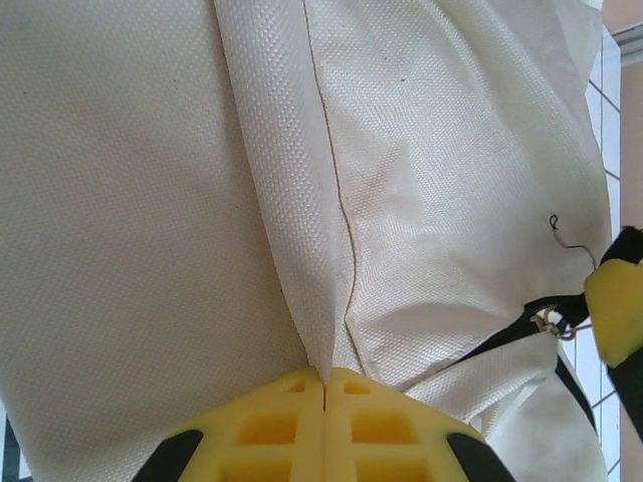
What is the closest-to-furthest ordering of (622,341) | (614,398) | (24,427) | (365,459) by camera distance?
(365,459) → (24,427) → (622,341) → (614,398)

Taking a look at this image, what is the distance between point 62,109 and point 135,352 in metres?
0.052

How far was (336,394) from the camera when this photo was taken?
77mm

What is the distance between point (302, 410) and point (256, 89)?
64 millimetres

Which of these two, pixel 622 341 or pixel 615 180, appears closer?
pixel 622 341

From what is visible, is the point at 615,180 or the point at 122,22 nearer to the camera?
the point at 122,22

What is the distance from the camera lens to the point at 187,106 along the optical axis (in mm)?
84

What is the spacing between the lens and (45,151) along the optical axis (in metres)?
0.075

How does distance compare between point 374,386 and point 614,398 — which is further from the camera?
point 614,398

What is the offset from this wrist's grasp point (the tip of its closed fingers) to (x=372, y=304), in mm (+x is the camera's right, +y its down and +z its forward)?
(14, -16, 22)

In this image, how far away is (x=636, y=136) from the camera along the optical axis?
60.6 centimetres

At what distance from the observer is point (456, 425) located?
0.066 metres

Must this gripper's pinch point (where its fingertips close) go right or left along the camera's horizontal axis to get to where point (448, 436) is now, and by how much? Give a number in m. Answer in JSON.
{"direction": "right", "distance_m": 0.019}

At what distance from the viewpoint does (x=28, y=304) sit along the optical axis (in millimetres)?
78

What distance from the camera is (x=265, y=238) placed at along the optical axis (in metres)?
0.094

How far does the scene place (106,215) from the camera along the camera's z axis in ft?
0.267

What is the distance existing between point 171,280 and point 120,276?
1.0 cm

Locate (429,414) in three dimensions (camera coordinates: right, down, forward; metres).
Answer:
(0.019, 0.030, 0.070)

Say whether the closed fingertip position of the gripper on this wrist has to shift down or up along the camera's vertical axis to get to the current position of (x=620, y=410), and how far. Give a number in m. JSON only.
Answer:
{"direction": "down", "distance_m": 0.205}

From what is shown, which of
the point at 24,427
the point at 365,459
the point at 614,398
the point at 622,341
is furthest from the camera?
the point at 614,398

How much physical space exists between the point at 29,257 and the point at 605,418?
2.153 feet

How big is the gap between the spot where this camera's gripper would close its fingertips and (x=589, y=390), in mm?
519

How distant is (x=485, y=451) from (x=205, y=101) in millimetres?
83

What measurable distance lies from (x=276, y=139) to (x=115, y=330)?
0.177 feet

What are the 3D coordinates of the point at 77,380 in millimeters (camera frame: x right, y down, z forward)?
(-51, 29, 82)

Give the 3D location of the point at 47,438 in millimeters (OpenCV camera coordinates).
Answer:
(-55, 39, 80)

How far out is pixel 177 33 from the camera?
0.262 ft
